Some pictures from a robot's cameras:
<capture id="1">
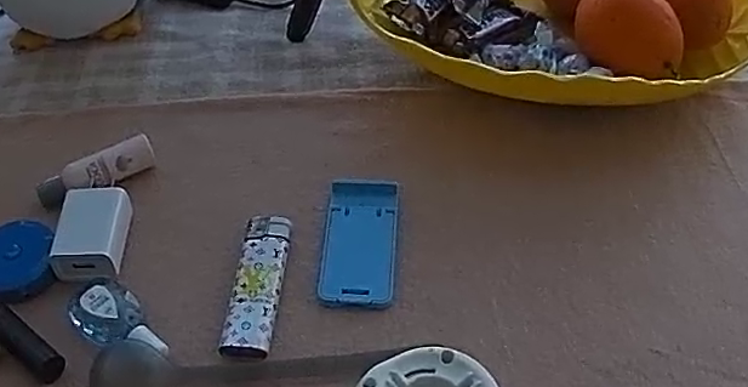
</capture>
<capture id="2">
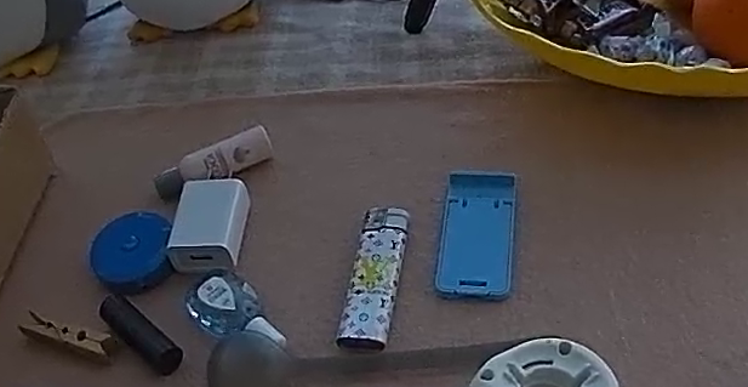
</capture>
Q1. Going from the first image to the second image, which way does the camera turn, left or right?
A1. Left

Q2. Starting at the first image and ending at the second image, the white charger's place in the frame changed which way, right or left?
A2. Right

